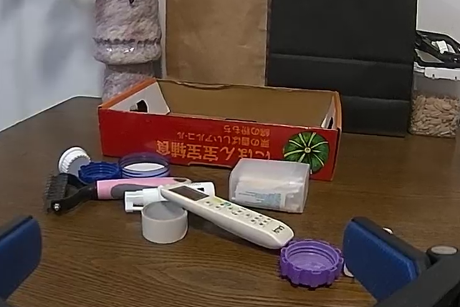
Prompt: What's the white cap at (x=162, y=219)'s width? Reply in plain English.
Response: Somewhere near 4.4 cm.

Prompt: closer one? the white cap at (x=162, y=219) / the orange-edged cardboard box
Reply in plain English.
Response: It's the white cap.

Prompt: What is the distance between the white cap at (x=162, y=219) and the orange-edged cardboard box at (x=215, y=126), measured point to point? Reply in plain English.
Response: Somewhere around 17.6 cm.

